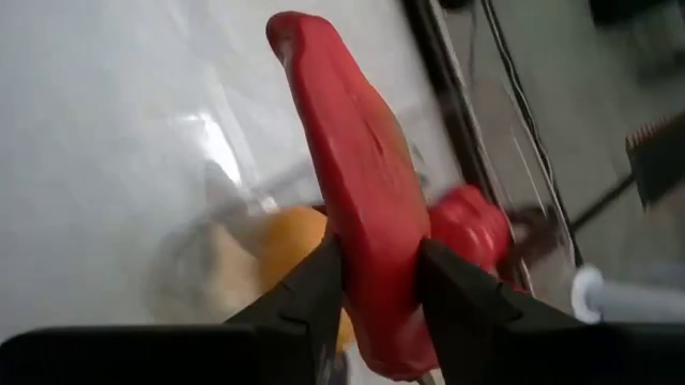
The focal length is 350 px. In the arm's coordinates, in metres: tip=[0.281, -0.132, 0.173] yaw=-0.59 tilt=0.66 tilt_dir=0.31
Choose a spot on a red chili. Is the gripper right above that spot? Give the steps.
Red chili: pixel (359, 203)
Where the gripper would land: (380, 254)
Gap right in the picture ≈ -0.013 m
Gap up in the picture ≈ 0.014 m
Picture right, in the arm's axes = (cos(yaw), sin(yaw)) = (cos(-0.59), sin(-0.59)) = (0.831, -0.556)
Picture up, in the arm's axes = (-sin(yaw), cos(yaw)) = (0.556, 0.831)
Move = gap right × picture right + gap up × picture up = -0.013 × (0.831, -0.556) + 0.014 × (0.556, 0.831) = (-0.003, 0.019) m
Target = tip + move = (0.281, -0.132) + (-0.003, 0.019) = (0.278, -0.113) m
Distance to move = √((-0.003)² + 0.019²) = 0.019 m
Lined up (within 0.02 m)? 0.019 < 0.02, so yes
